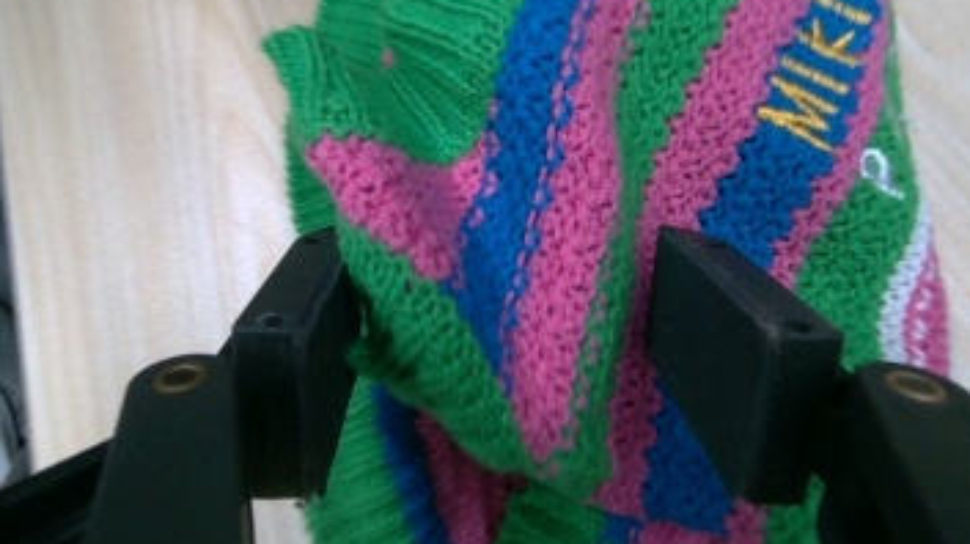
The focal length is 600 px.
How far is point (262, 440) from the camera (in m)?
0.067
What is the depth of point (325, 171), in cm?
8.3
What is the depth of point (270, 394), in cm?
6.5
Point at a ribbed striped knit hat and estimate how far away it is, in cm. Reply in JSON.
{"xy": [608, 152], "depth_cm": 8.6}
